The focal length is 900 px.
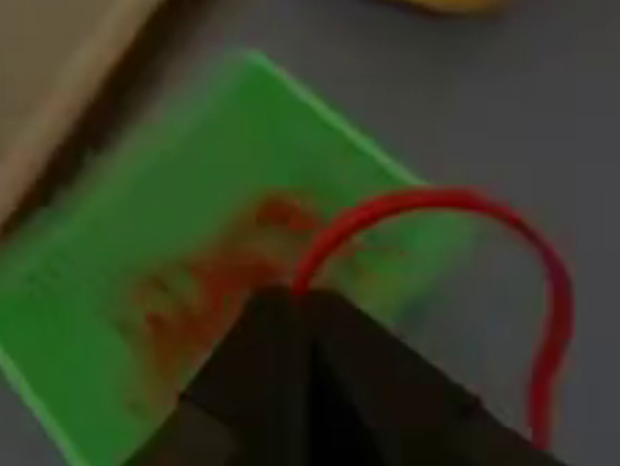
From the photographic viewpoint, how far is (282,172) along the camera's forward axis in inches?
14.97

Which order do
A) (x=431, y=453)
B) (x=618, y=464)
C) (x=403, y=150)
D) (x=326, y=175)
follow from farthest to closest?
(x=403, y=150) → (x=326, y=175) → (x=618, y=464) → (x=431, y=453)

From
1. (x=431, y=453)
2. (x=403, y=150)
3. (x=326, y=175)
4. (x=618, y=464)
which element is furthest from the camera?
(x=403, y=150)

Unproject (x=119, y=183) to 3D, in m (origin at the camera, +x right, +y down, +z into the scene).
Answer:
(-0.076, -0.020, 0.349)

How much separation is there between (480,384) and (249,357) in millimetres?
270

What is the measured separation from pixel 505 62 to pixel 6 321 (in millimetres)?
240

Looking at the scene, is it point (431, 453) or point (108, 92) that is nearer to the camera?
point (431, 453)

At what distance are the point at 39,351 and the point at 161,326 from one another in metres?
0.050

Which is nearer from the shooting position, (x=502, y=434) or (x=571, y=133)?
(x=502, y=434)

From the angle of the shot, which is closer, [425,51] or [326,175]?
[326,175]

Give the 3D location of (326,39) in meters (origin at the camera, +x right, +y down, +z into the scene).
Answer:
(0.007, -0.092, 0.423)

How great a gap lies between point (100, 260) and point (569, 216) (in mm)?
190

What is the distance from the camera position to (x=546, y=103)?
0.389 metres

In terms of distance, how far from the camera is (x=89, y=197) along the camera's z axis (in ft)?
1.125

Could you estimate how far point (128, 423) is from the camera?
0.350 metres

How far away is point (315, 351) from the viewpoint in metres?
0.089

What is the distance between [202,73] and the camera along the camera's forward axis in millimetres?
426

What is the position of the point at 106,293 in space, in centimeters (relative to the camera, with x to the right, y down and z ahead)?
(-8.7, 2.6, 37.6)

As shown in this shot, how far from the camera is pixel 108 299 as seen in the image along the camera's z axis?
37.5 centimetres

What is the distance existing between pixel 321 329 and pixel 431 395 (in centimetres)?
1.8

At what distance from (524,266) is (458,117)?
74 mm

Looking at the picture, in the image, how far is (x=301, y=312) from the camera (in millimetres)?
101

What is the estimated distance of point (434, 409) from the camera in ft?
0.250
